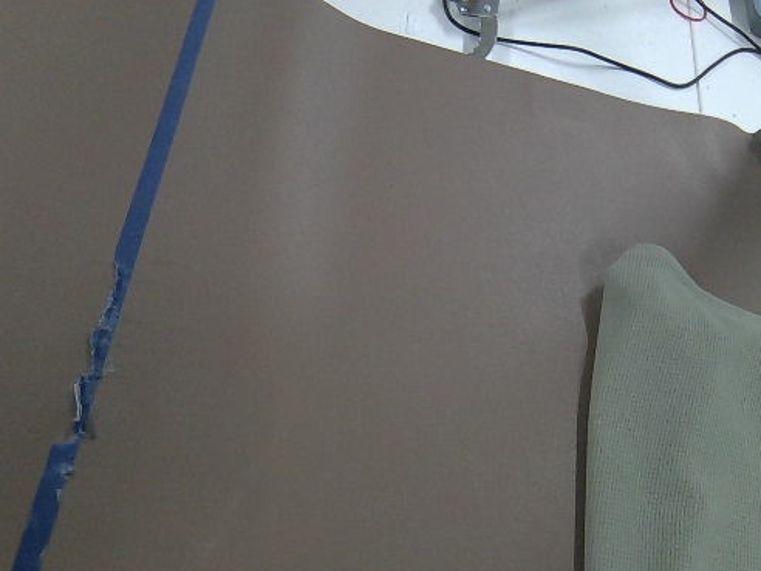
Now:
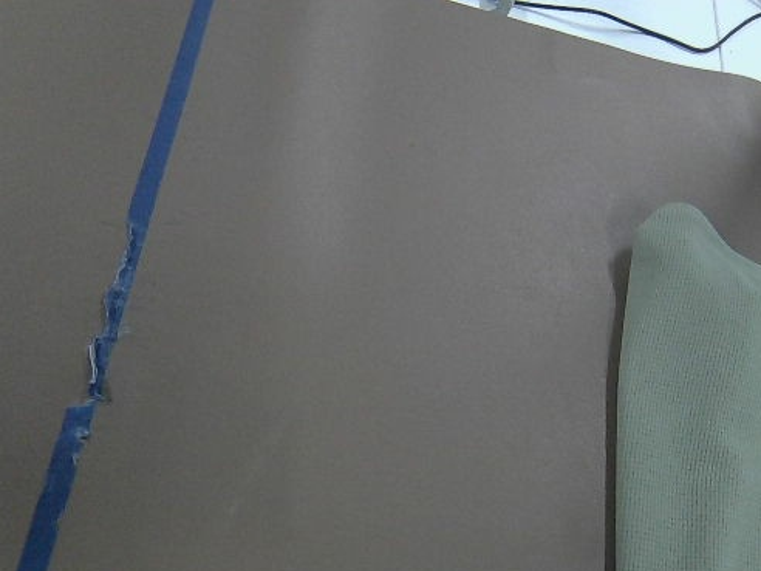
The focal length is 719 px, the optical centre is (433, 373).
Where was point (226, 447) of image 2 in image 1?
[206, 483]
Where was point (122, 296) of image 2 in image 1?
[108, 335]
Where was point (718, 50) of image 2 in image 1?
[696, 85]
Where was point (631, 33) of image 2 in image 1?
[610, 69]
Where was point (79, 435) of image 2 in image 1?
[63, 472]
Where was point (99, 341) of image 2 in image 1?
[85, 379]
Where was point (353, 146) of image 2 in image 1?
[334, 187]
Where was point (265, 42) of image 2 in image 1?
[250, 86]
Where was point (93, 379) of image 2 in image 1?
[78, 417]
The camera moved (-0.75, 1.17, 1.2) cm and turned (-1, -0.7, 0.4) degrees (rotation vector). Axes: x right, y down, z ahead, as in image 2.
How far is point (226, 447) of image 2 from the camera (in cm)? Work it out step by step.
Match in image 1: (206, 483)
Lens distortion: small
Without the rotation = (206, 483) rotated by (1, 0.7, -0.4) degrees = (217, 471)
Shift in y = 471 - 447 = 24 px
Pixels from centre = 471 - 373 = 98 px
Depth = (focal length * move down - pixels from centre * move ahead) / shift = (719 * 1.17 - 98 * 1.2) / 24 = (841.23 - 117.6) / 24 = 723.63 / 24 = 30.2 cm
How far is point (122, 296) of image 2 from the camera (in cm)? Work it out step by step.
Match in image 1: (108, 335)
Lens distortion: small
Without the rotation = (108, 335) rotated by (1, 0.7, -0.4) degrees = (118, 325)
Shift in y = 325 - 296 = 29 px
Pixels from centre = 325 - 373 = -48 px
Depth = (focal length * move down - pixels from centre * move ahead) / shift = (719 * 1.17 - (-48) * 1.2) / 29 = (841.23 - (-57.6)) / 29 = 898.83 / 29 = 31.0 cm
